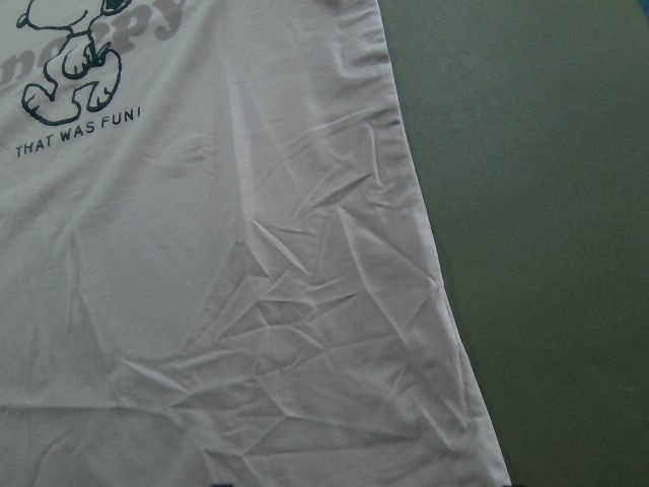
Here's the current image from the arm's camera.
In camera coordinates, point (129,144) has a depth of 34.1 centimeters.
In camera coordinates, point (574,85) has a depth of 27.6 centimeters.
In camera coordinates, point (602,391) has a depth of 22.6 centimeters.
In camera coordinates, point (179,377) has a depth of 27.9 centimeters.
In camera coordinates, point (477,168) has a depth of 27.5 centimeters.
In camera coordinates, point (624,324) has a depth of 23.2 centimeters.
